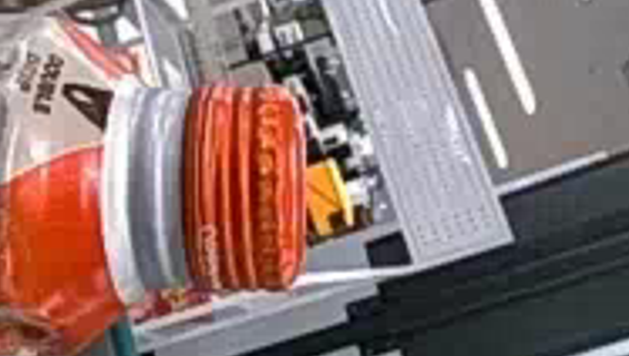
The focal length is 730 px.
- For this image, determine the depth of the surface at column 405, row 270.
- 1.45 m
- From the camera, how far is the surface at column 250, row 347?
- 2.23 m
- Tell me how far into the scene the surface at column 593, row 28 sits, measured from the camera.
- 4.42 m
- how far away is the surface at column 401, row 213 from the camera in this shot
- 1.49 m
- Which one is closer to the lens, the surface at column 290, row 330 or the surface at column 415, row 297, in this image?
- the surface at column 415, row 297
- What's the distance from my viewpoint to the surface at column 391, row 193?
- 1.50 m
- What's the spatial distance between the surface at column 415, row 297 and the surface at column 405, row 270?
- 0.06 m
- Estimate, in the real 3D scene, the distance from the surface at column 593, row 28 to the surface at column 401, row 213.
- 3.38 m
